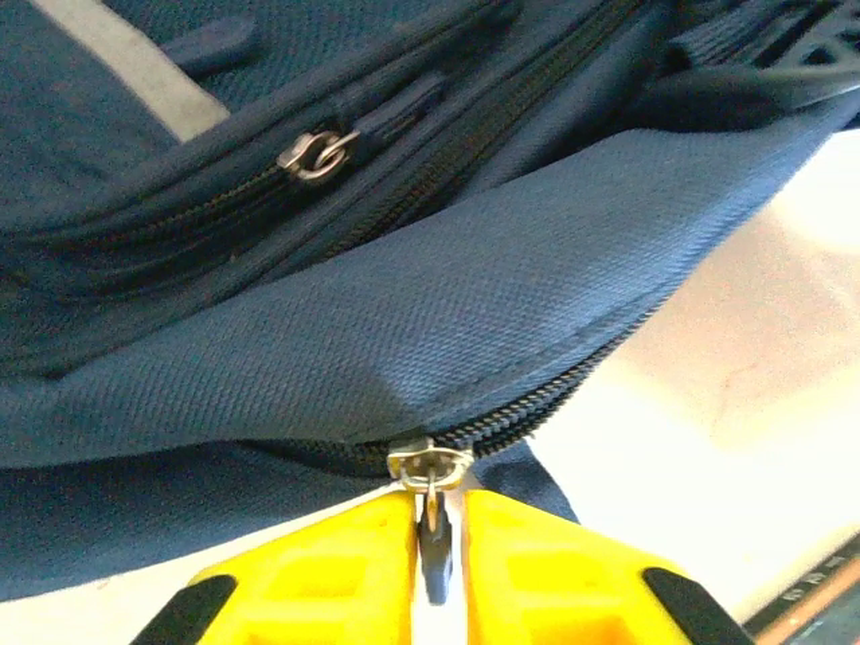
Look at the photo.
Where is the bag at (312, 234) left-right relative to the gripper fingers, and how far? With respect to the gripper tips, the lateral displacement of the bag at (312, 234) is 3.3 centimetres to the left.
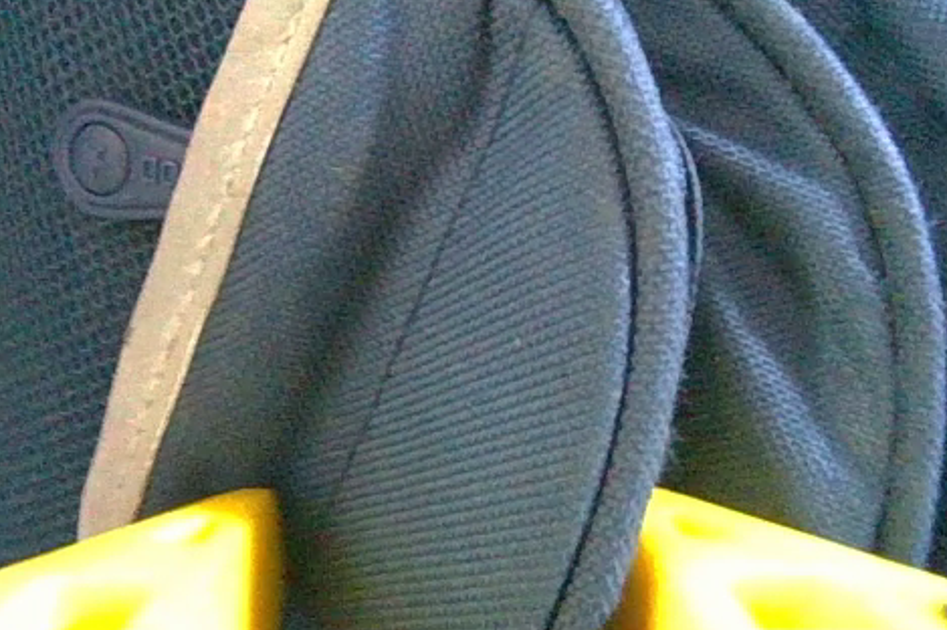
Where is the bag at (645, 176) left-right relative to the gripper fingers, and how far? With respect to the gripper tips, the lateral displacement of the bag at (645, 176) is 1.9 centimetres to the right.
